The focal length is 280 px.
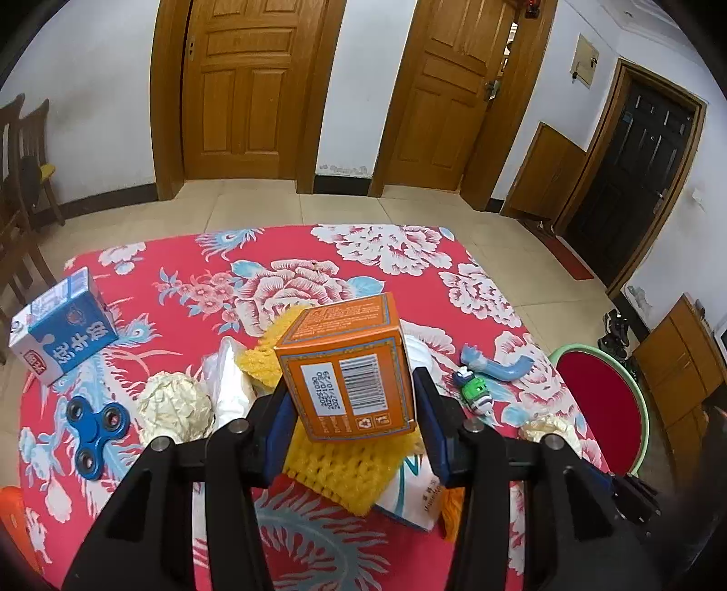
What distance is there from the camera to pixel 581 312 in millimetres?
1357

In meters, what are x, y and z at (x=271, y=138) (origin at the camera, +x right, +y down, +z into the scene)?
(-0.556, -1.010, 1.470)

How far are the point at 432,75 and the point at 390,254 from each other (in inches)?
70.73

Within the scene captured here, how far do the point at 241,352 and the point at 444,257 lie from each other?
11.15 inches

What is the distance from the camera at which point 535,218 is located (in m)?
2.119

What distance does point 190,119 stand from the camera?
122.7 cm

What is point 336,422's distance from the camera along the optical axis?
0.312 feet

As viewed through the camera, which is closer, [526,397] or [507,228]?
[526,397]

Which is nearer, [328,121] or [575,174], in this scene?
[328,121]

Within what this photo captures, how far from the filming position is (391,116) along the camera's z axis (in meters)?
1.345

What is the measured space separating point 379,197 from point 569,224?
198.5cm

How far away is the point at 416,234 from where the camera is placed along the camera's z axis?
389 mm

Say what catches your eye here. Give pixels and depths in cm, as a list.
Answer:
- table (190, 272): 25.7 cm
- orange box (349, 368): 8.8 cm

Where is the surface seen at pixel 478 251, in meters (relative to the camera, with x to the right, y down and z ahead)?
(0.697, -0.290, 1.522)

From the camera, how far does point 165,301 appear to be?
0.225m

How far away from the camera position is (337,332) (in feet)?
0.303

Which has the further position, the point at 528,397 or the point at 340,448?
the point at 528,397

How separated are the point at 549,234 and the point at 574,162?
739mm
